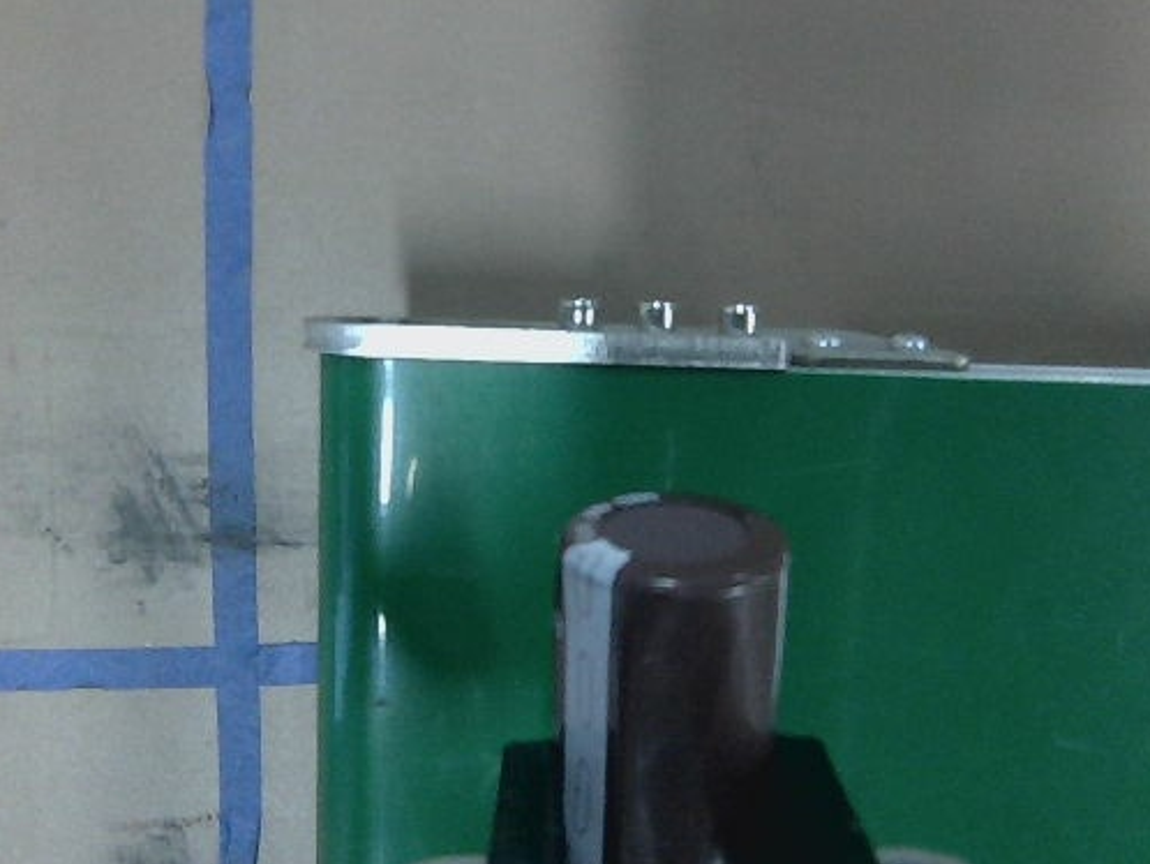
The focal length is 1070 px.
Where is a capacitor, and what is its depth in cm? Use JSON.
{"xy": [670, 617], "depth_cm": 12.9}
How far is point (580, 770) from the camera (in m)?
0.14
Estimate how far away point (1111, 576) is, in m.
0.20
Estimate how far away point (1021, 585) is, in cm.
19.6
